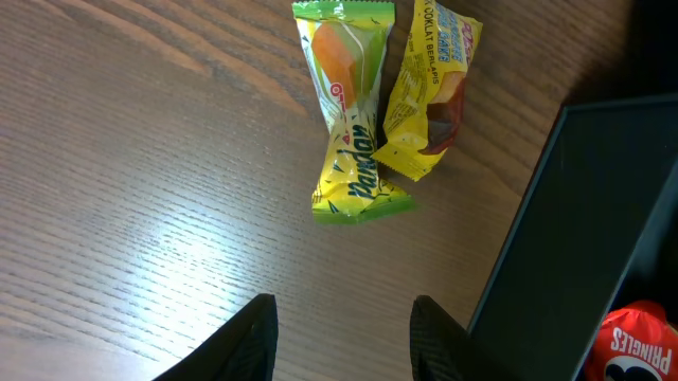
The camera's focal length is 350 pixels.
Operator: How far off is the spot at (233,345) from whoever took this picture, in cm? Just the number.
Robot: 6.4
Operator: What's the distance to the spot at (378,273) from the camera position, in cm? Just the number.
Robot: 23.0
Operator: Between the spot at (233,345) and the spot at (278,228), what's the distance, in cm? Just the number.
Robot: 15.3
